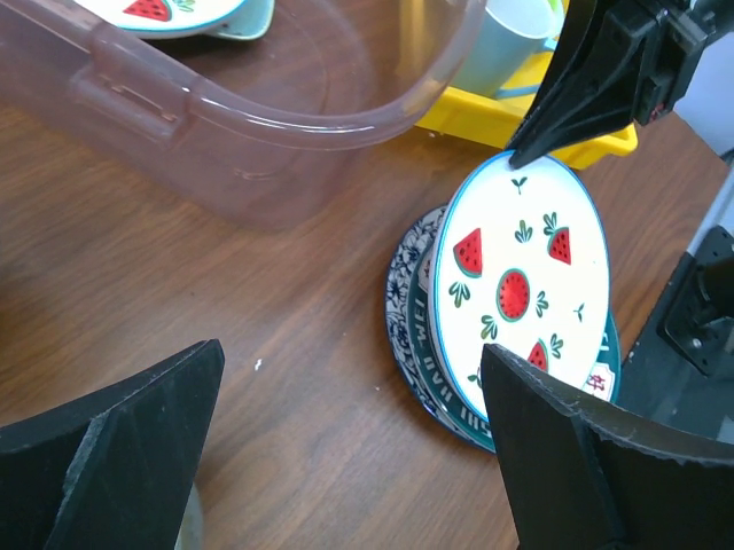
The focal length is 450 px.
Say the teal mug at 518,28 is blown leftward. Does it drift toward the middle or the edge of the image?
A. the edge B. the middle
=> B.
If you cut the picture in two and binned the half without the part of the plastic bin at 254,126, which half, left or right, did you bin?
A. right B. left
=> A.
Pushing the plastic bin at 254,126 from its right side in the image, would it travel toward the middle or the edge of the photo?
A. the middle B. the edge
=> B.
